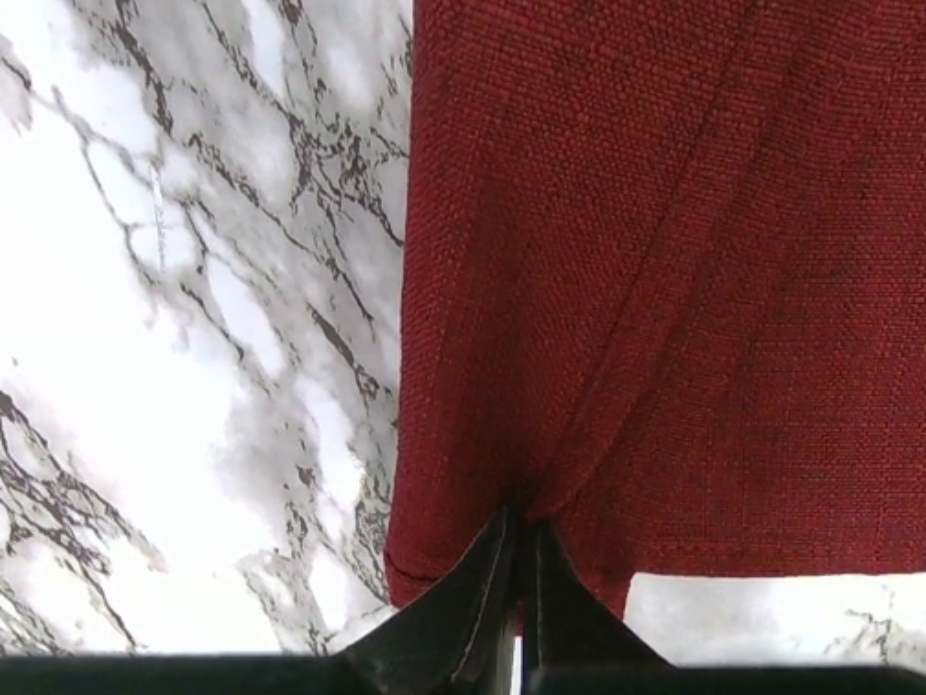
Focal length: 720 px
Estimate how far the cloth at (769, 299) sits to the left or right of the gripper tips. No need to be exact. Don't use digits.

Right five centimetres

